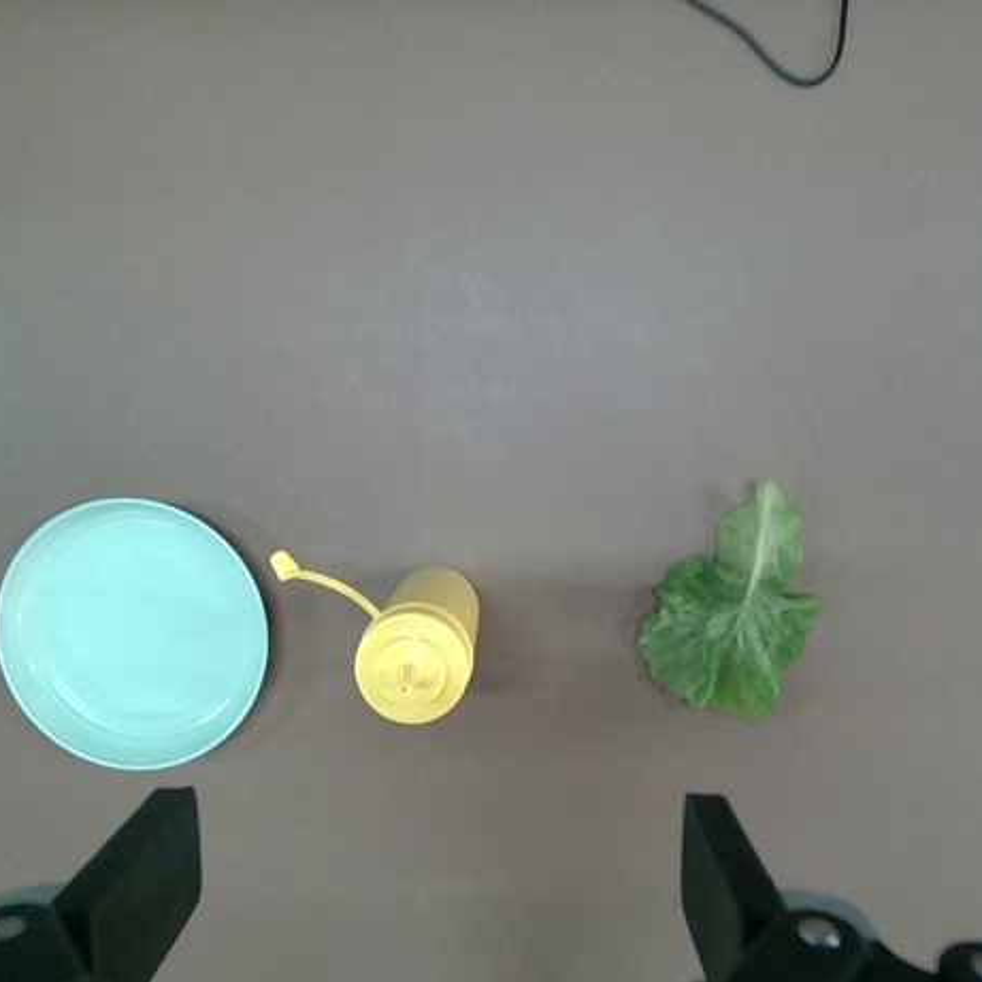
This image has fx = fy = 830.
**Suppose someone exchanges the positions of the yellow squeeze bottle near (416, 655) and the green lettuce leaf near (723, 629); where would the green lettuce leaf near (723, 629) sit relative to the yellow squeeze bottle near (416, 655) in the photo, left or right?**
Left

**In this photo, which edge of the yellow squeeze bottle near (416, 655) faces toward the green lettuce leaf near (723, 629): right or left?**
Right

